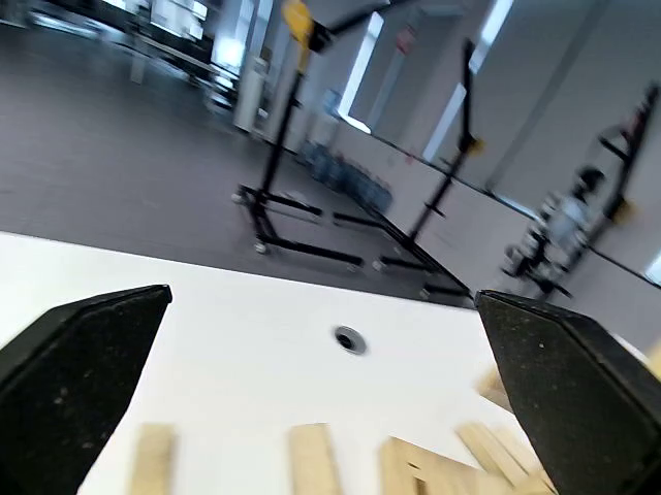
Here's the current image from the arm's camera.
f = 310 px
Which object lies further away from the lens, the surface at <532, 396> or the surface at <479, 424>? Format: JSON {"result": "surface at <479, 424>"}
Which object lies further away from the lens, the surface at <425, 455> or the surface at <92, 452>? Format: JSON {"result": "surface at <425, 455>"}
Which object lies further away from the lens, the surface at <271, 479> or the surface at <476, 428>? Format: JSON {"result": "surface at <476, 428>"}
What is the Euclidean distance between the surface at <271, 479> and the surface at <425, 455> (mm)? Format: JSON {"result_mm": 151}
